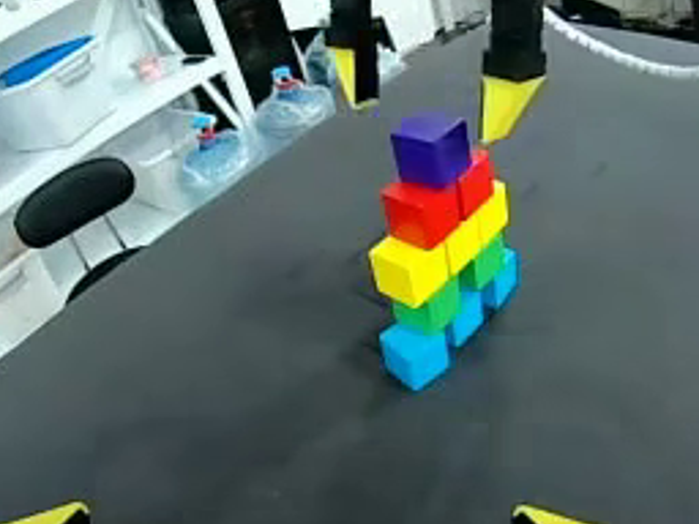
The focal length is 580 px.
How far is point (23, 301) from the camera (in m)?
1.52
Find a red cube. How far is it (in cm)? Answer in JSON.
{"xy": [419, 211], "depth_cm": 29.2}
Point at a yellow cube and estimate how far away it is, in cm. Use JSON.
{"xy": [408, 271], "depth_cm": 30.4}
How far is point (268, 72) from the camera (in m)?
1.96
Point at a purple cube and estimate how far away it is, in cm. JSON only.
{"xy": [430, 143], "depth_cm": 27.7}
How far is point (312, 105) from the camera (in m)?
1.70
